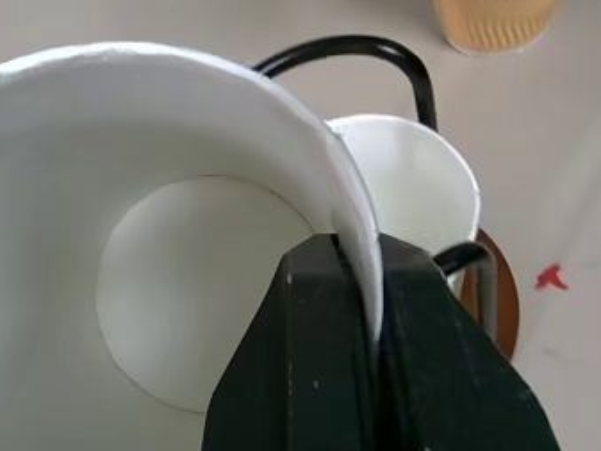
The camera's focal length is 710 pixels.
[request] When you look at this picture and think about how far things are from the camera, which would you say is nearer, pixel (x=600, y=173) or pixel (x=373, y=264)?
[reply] It's pixel (x=373, y=264).
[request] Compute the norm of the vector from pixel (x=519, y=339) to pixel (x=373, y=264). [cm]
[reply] I'd say 23.0 cm.
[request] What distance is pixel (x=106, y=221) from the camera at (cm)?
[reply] Looks like 13.6 cm.
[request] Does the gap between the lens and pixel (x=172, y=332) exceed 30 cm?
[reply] no
